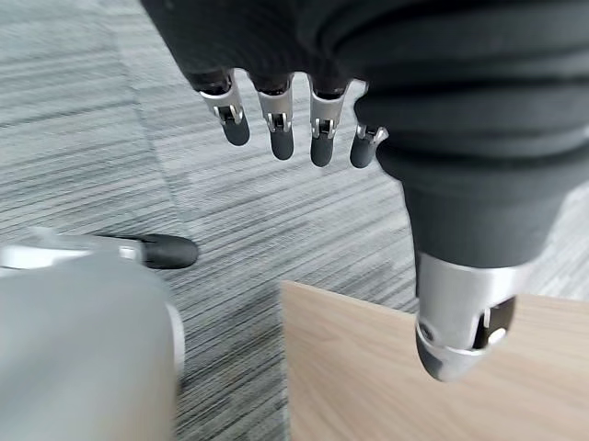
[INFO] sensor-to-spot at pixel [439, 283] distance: 7.4 cm
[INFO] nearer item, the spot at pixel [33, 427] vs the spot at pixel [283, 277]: the spot at pixel [33, 427]
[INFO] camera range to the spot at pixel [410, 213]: 7.3 cm
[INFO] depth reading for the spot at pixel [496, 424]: 21.5 cm
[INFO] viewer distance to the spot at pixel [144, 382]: 17.5 cm
